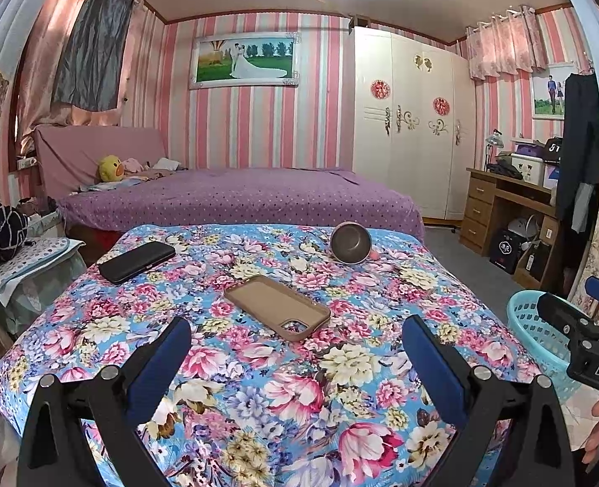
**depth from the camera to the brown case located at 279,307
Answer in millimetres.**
Maybe 341 mm.

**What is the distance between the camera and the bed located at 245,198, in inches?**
Maybe 45.6 in.

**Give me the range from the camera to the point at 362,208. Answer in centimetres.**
The camera is 117.5 cm from the point at 362,208.

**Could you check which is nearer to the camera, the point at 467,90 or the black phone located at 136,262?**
The black phone located at 136,262 is in front.

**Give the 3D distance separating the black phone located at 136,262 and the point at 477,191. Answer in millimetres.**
I'd say 2510 mm.

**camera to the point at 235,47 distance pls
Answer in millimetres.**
It's 2415 mm away.

